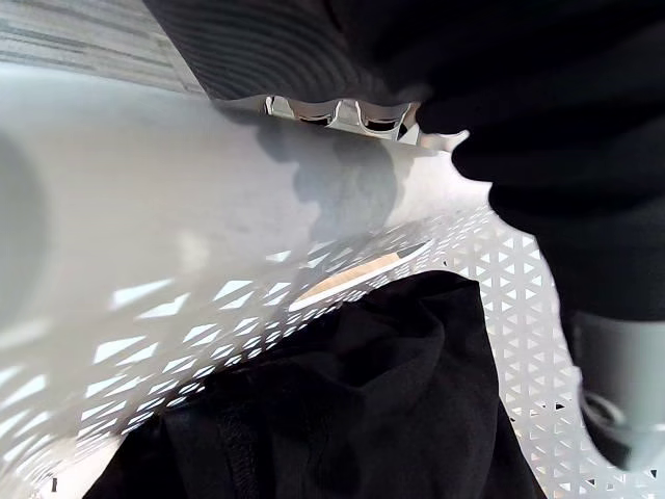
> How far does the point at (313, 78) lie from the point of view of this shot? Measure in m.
It's about 0.065 m away.
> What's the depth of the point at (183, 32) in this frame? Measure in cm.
It's about 5.9 cm away.
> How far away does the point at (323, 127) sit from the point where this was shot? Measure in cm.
Looks like 6.3 cm.
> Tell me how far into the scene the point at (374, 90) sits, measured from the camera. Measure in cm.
Depth: 6.5 cm.
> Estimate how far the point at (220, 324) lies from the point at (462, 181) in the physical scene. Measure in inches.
Looks like 3.8 in.
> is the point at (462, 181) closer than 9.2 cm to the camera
no
